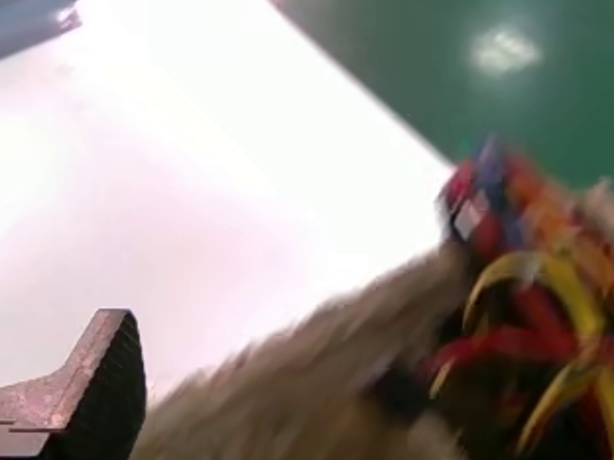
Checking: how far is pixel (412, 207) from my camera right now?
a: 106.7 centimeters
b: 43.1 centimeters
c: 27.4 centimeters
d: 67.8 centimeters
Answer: d
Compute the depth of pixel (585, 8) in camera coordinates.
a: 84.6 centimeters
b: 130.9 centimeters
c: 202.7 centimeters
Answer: c
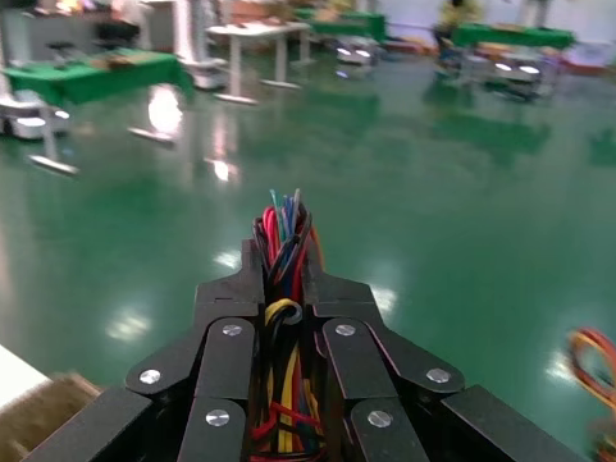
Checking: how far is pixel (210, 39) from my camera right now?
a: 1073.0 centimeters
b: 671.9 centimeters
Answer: b
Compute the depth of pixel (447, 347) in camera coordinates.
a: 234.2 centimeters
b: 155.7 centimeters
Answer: a
